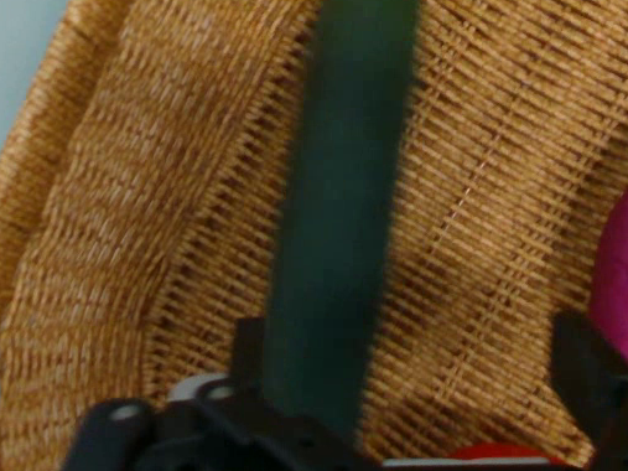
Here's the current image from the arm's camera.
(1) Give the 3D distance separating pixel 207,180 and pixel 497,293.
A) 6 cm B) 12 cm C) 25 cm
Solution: B) 12 cm
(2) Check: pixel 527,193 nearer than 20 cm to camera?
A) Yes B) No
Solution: B) No
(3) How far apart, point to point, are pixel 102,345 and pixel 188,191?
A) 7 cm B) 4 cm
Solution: A) 7 cm
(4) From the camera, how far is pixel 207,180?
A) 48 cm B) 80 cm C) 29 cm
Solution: C) 29 cm
